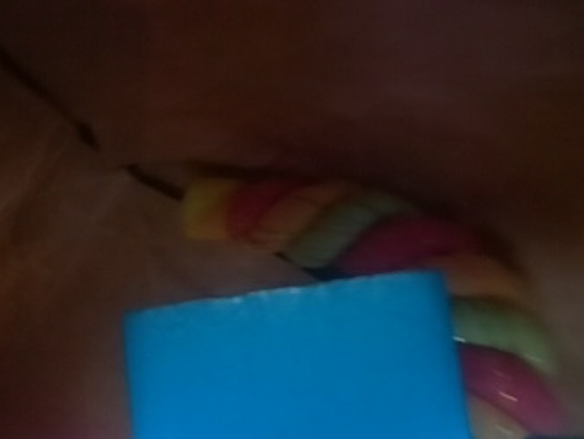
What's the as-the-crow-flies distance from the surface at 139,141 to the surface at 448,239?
70 millimetres
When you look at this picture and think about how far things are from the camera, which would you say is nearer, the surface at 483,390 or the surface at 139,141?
the surface at 483,390
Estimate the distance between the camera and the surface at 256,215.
126 millimetres
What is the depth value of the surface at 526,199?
108 millimetres
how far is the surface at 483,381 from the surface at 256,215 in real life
57 millimetres
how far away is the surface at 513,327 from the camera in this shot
117 millimetres
